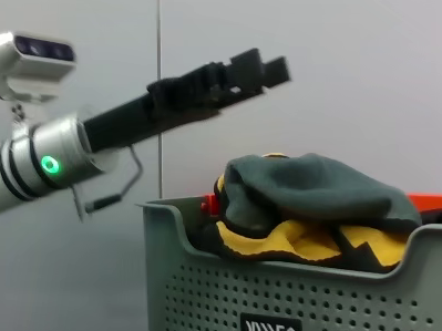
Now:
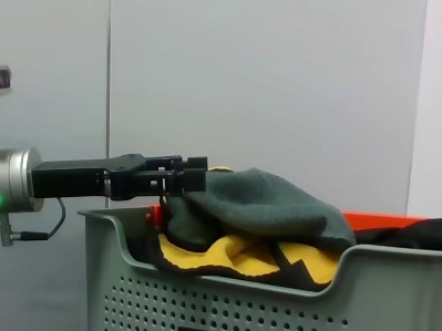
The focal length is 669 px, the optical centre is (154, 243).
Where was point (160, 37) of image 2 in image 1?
[210, 26]
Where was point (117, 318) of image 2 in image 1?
[179, 306]
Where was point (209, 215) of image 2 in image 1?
[268, 201]
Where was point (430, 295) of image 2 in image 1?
out of view
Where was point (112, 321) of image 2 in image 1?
[173, 310]
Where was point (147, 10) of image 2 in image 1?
[197, 0]
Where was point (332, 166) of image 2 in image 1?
[389, 149]
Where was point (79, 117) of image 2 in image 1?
hidden
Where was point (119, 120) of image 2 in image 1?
hidden
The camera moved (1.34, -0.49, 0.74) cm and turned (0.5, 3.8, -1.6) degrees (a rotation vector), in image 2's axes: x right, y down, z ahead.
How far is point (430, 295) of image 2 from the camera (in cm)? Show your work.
Same point in image 1: out of view, so can't triangulate
Estimated depth ≈ 41.7 cm
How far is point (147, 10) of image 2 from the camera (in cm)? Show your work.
Same point in image 1: (197, 0)
Lens distortion: small
Corrected for the turn = (197, 0) rotated by (-0.5, -3.8, 1.6) degrees = (159, 8)
Shift in x = 159 − 147 = 12 px
Pixels from centre = 159 − 154 = 5 px
Depth = (focal length × move right − pixels from centre × move ahead) ÷ shift = (669 × 1.34 − 5 × 0.74) ÷ 12 = (896.46 − 3.7) ÷ 12 = 892.76 ÷ 12 = 74.4 cm
